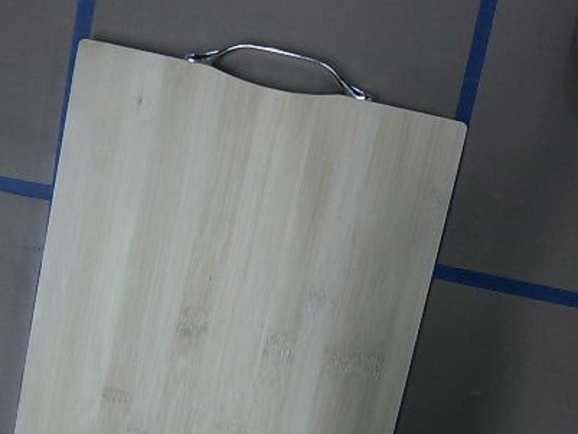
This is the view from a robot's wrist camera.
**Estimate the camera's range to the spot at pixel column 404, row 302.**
around 41.2 cm

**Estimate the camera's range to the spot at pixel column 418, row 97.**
around 40.6 cm

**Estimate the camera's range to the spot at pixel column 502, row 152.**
around 40.6 cm

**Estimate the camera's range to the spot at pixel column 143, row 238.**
around 41.9 cm

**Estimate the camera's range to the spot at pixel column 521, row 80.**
around 40.1 cm

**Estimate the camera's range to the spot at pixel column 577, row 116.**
around 40.0 cm

